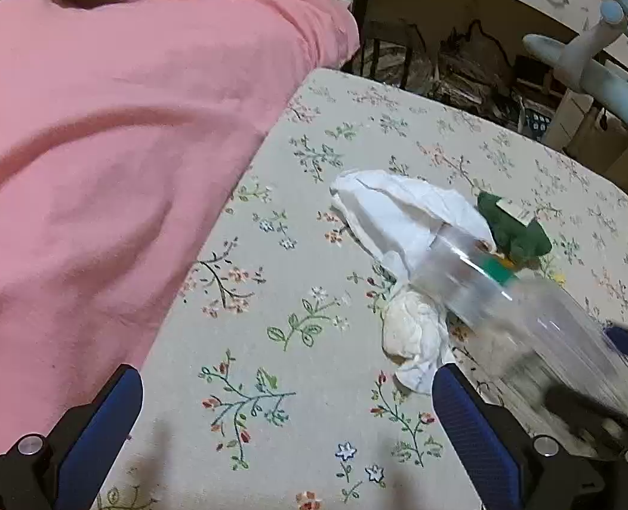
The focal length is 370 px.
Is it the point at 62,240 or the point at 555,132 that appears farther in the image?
the point at 555,132

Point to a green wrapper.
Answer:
(515, 231)

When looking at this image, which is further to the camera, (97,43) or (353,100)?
(353,100)

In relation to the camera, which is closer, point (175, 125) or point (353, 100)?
point (175, 125)

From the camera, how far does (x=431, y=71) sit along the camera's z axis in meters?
1.309

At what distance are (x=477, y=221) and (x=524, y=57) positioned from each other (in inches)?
66.86

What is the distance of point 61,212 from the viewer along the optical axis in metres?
0.148

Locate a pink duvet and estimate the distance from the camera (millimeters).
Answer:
(19,164), 149 millimeters

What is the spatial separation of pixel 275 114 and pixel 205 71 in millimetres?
78

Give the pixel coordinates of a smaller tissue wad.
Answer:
[413,337]

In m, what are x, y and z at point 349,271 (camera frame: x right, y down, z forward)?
(0.022, 0.010, 0.222)

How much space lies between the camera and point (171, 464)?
0.132 meters

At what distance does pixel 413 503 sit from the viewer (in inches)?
5.53

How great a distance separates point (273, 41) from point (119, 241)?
0.334m

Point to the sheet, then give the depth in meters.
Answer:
(288, 475), 0.141 meters

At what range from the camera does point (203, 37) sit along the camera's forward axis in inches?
12.57

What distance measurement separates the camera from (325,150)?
298 mm

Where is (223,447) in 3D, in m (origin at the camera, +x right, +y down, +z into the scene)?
(-0.039, 0.085, 0.143)

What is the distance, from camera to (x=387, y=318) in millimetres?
201

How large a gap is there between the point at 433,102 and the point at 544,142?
3.739ft

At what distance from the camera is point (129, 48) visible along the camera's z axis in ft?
0.857
